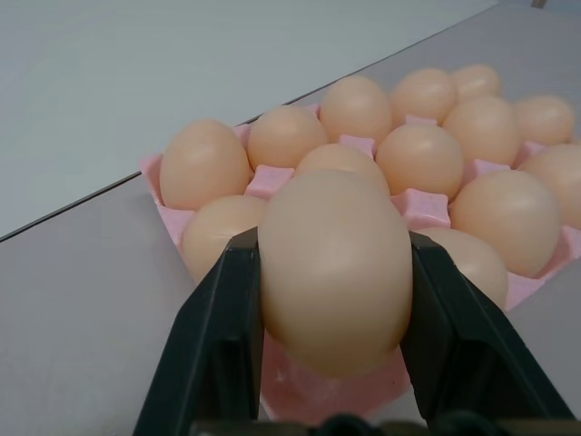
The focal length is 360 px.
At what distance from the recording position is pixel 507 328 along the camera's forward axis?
6.4 cm

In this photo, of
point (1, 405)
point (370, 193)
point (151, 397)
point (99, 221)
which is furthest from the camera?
point (99, 221)

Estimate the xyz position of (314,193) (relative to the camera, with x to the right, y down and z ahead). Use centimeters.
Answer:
(0.5, -0.6, 7.9)

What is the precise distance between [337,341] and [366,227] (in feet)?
0.08

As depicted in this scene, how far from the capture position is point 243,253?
2.94 inches

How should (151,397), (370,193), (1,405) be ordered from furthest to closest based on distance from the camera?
1. (1,405)
2. (370,193)
3. (151,397)

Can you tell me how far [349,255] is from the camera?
70 millimetres

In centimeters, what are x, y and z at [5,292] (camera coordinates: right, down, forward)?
(-11.7, 3.0, 14.4)

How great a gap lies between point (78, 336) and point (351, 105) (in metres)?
0.17

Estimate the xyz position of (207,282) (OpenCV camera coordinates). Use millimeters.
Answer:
(-16, 12, 69)

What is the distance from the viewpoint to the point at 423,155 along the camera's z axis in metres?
0.15

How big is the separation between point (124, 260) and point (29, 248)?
0.04 meters

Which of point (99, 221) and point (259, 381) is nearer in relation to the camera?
point (259, 381)

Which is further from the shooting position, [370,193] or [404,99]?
[404,99]

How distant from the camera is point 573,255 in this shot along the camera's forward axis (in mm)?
141

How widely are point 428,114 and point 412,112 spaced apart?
0.01m

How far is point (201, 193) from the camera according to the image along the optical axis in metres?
0.14

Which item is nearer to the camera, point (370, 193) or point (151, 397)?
point (151, 397)

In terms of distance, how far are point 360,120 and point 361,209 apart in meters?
0.12

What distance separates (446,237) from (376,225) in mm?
67

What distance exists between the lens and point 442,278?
0.226 feet

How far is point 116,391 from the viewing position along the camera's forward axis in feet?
0.41

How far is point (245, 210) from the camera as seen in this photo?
12.3 centimetres
